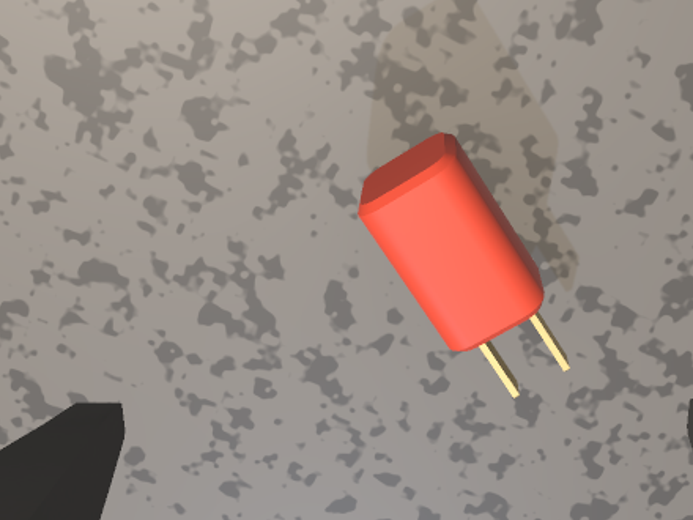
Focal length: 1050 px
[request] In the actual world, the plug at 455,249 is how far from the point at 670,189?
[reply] 2.1 inches
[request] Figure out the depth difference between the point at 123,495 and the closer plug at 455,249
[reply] 2.3 inches farther.
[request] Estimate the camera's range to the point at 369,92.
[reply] Somewhere near 8.9 inches.
